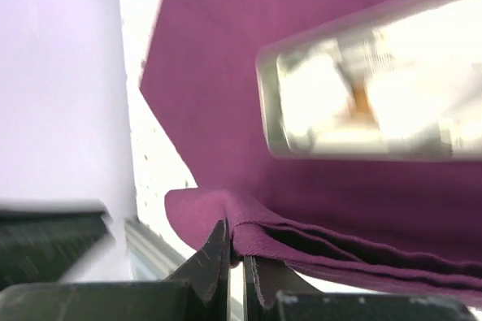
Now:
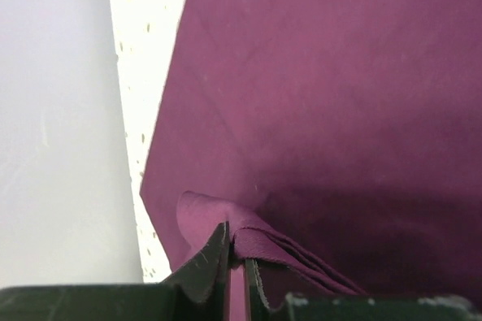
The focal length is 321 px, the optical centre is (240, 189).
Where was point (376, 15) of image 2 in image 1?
out of view
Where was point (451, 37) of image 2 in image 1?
out of view
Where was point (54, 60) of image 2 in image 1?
out of view
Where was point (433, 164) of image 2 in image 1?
out of view
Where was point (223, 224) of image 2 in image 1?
on the gripper
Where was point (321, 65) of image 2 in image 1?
out of view
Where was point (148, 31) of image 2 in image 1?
out of view
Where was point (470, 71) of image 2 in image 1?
out of view
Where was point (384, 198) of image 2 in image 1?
out of view
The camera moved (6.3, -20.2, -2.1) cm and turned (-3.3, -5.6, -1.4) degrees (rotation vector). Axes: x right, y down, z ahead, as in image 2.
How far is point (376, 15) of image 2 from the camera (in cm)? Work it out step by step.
Match in image 1: out of view, so can't triangulate
Depth: about 15.9 cm
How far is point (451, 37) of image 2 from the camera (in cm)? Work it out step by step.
Match in image 1: out of view, so can't triangulate
Depth: about 13.6 cm
